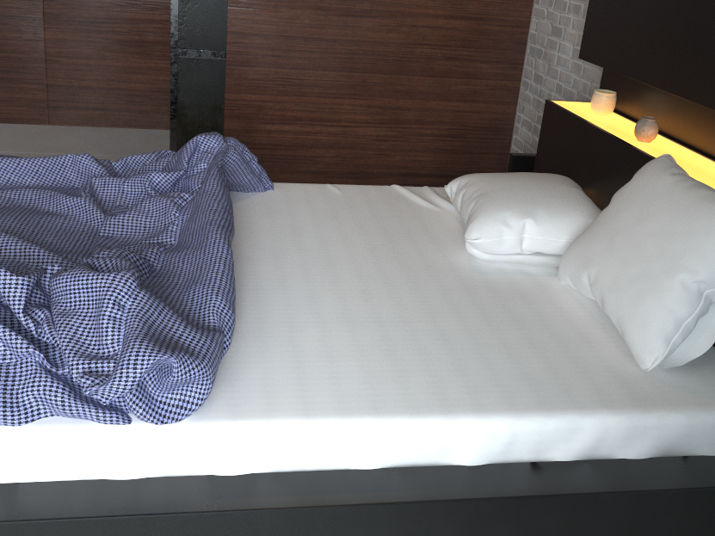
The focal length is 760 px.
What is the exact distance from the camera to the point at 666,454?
1677 mm

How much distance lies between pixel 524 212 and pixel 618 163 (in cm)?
43

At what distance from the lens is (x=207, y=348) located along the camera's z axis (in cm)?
147

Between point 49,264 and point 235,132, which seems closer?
point 49,264

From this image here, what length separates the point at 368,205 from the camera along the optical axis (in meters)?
2.63

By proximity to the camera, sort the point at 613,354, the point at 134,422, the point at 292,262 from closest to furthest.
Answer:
the point at 134,422 → the point at 613,354 → the point at 292,262

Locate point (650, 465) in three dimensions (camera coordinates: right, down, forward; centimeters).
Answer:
(61, 41, 164)

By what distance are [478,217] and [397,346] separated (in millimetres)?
617

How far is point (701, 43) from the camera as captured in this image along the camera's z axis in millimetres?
2170

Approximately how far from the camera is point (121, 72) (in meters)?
4.68

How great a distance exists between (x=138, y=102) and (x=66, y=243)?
3.08 meters

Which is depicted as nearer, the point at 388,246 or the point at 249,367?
the point at 249,367

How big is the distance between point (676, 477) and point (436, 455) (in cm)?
50

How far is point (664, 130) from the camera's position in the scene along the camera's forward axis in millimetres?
2549

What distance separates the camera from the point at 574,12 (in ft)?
10.8

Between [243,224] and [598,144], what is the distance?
1215 mm

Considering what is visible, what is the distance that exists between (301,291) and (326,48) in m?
1.99

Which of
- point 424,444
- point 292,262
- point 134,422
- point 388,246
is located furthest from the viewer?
point 388,246

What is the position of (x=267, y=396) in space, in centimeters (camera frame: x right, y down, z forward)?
(-18, 25, 155)

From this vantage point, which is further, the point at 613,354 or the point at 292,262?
the point at 292,262

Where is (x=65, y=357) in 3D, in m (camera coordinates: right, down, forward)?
(-0.53, 0.16, 1.40)

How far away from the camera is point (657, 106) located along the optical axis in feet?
8.47

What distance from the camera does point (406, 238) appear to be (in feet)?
7.80
